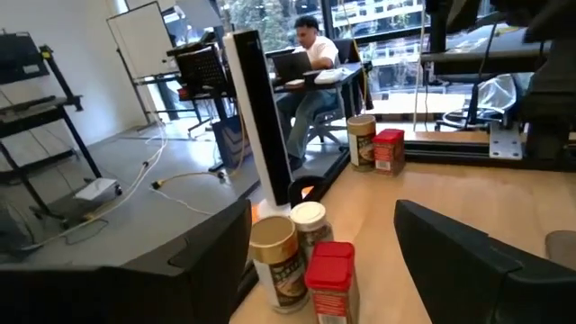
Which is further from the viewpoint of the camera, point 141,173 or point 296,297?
point 141,173

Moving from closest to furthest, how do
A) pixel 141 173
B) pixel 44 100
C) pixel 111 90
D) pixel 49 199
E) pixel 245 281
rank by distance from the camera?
1. pixel 245 281
2. pixel 44 100
3. pixel 49 199
4. pixel 141 173
5. pixel 111 90

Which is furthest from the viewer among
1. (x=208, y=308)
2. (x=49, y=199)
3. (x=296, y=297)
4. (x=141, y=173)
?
(x=141, y=173)

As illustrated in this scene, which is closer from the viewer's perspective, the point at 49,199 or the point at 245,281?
the point at 245,281

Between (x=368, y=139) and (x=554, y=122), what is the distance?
30.9 centimetres

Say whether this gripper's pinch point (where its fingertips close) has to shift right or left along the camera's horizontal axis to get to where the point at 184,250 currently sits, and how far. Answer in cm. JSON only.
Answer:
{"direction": "left", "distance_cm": 3.4}

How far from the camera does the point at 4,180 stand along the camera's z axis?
2.771 metres

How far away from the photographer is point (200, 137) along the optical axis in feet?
13.099

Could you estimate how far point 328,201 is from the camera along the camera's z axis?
0.563 m

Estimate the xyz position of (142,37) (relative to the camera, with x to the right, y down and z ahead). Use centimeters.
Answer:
(-160.0, -138.1, 312.2)

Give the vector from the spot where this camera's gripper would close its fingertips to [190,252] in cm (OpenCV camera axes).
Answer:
(-3.3, 0.1, -4.3)

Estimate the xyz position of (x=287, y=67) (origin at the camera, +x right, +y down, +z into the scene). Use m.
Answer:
(-0.025, -0.776, 2.327)

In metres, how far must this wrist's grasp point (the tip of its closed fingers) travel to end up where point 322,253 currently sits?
0.238

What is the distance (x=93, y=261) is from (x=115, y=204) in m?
0.813

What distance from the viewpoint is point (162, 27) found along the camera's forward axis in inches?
117.83

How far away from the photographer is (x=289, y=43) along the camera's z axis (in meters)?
3.230

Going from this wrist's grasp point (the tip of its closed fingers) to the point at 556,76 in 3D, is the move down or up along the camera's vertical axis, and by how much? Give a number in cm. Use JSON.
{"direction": "up", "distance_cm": 15.8}

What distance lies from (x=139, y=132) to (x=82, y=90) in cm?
97.0

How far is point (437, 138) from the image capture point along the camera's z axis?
2.317 feet

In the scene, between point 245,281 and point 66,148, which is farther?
point 66,148

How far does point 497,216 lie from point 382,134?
246 mm

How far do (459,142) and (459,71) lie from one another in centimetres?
38.3

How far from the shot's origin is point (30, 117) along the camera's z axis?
2.454 meters

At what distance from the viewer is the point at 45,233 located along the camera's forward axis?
94.93 inches

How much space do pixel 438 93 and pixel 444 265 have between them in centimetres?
366.9

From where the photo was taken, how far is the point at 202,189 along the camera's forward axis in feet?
8.623

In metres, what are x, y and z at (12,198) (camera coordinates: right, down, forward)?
(-2.726, 0.327, 2.824)
